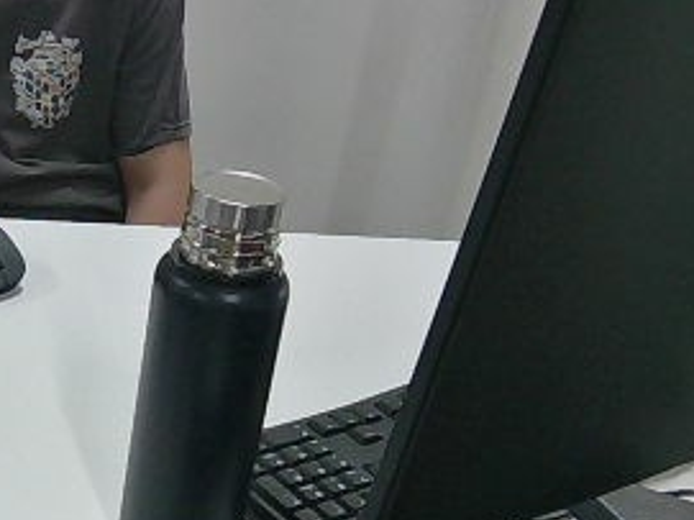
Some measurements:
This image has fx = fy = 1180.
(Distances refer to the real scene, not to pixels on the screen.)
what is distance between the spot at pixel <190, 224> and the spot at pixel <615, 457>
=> roughly 230 mm
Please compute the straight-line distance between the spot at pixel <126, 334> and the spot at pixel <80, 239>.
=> Around 167 mm, point to point.
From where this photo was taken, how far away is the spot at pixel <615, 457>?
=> It's about 564 mm away.
